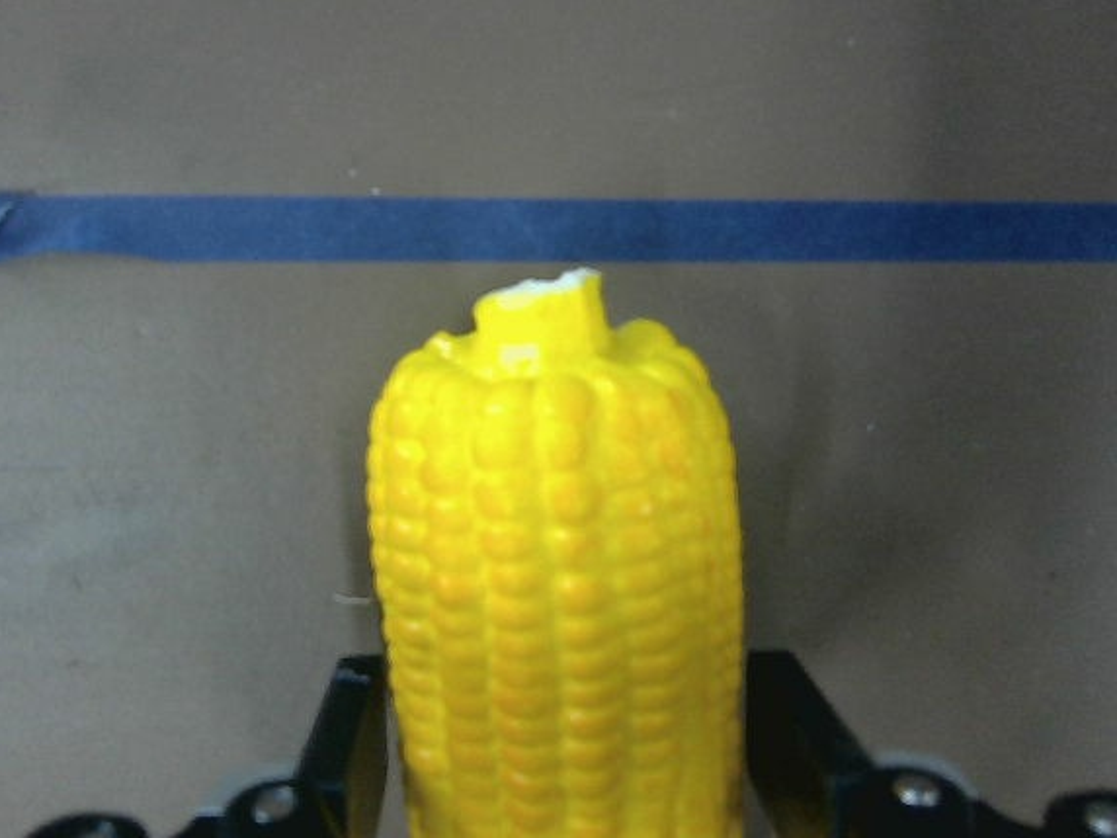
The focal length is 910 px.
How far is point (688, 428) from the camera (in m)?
0.108
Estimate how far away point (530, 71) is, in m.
0.138
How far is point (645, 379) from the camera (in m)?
0.109
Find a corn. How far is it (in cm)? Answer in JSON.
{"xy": [551, 487], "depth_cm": 10.5}
